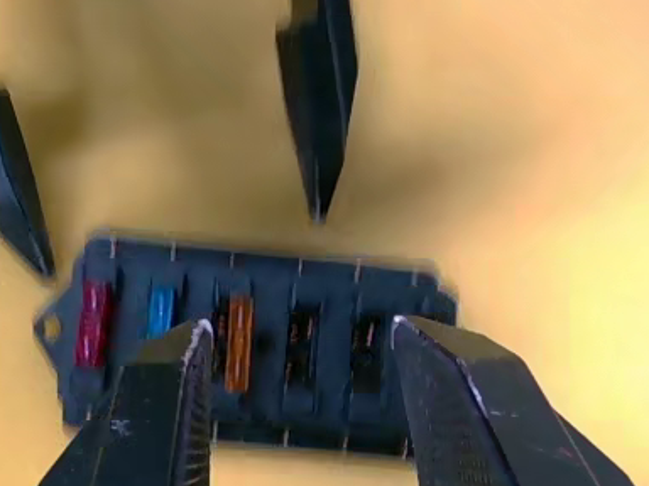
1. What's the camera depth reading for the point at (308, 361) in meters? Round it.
approximately 0.17 meters
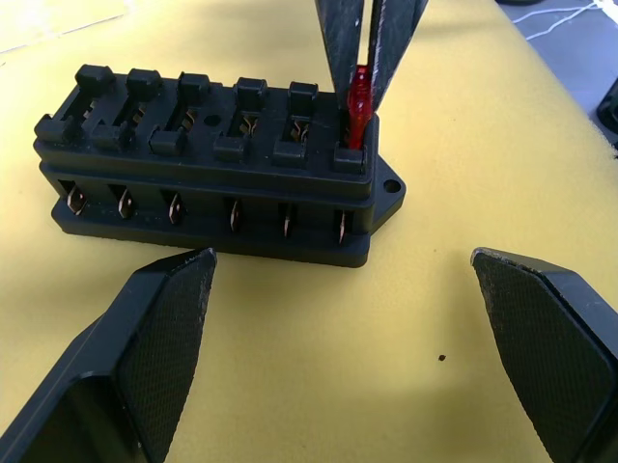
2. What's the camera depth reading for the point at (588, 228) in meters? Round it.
approximately 0.12 meters
